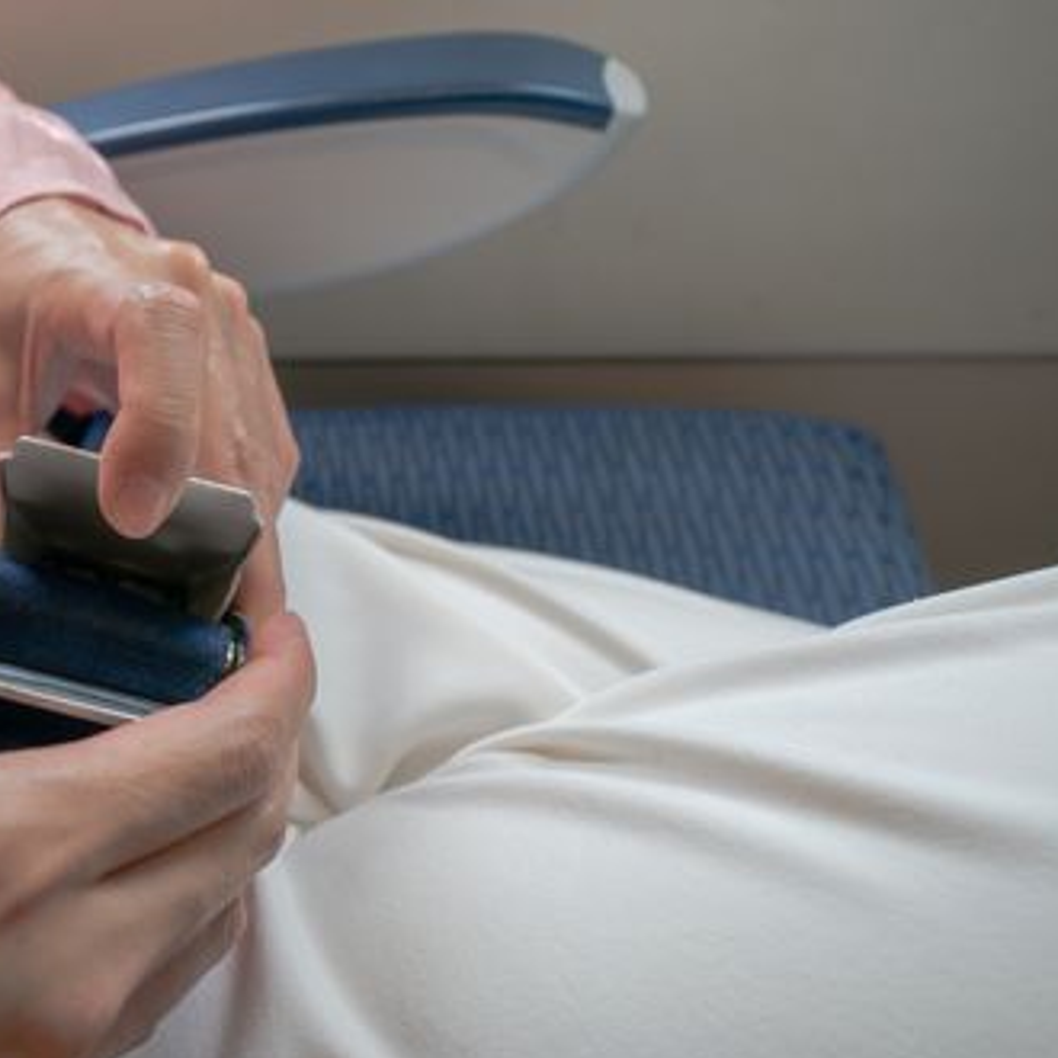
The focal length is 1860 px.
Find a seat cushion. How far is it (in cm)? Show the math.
Location: (639, 492)
Opposite edges: (306, 447), (915, 537)
Span in pixels = sqrt((915 - 306)^2 + (537 - 447)^2) = 616 px
Actual span ≈ 26.3 cm
Distance from the camera = focal length * actual span / span in pixels = 1860 * 26.3 / 616 = 79.4 cm
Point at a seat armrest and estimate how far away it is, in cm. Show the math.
Location: (363, 149)
Opposite edges: (120, 174), (646, 110)
Span in pixels = sqrt((646 - 120)^2 + (174 - 110)^2) = 530 px
Actual span ≈ 20.0 cm
Distance from the camera = focal length * actual span / span in pixels = 1860 * 20.0 / 530 = 70.2 cm
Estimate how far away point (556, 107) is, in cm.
67.8
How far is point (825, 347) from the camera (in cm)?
97.5
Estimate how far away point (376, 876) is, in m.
0.513
